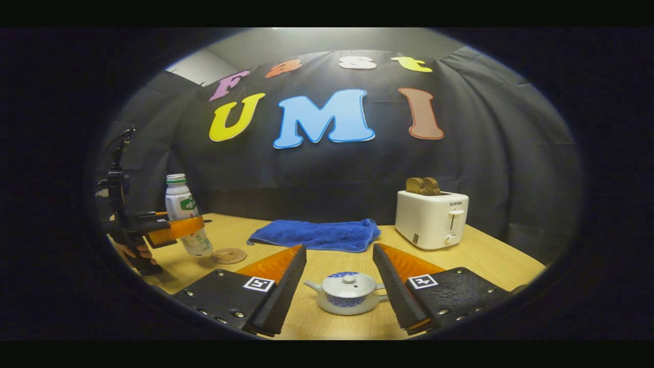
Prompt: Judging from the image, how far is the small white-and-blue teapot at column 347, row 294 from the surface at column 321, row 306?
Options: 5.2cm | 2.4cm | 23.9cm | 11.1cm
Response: 5.2cm

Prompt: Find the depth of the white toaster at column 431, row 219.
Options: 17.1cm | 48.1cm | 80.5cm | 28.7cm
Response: 28.7cm

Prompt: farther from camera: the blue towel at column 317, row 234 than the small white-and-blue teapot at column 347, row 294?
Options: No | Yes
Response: Yes

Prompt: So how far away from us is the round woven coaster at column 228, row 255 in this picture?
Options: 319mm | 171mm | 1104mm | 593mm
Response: 319mm

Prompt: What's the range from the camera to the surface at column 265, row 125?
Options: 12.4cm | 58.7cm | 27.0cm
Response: 58.7cm

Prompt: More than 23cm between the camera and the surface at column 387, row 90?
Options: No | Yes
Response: Yes

